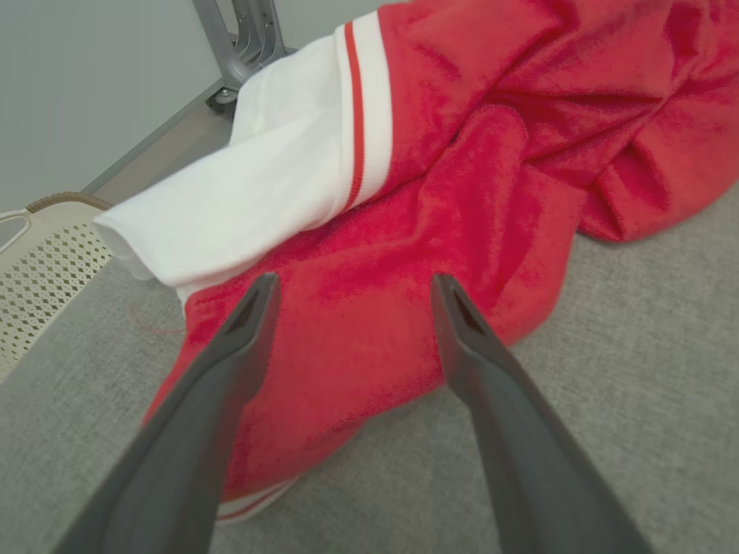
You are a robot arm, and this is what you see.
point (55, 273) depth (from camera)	20 inches.
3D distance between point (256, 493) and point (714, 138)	7 inches.
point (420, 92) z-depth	5 inches.
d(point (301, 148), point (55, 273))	22 inches.
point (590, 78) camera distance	5 inches.
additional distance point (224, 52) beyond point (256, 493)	23 inches.
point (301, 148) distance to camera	5 inches.
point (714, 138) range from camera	5 inches.
